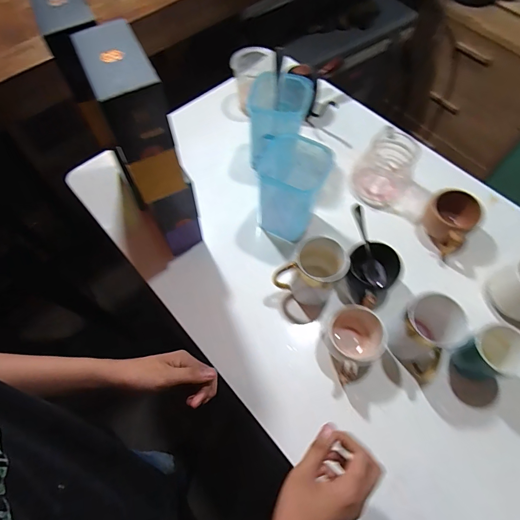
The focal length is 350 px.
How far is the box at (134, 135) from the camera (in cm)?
49.3
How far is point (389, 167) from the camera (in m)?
0.590
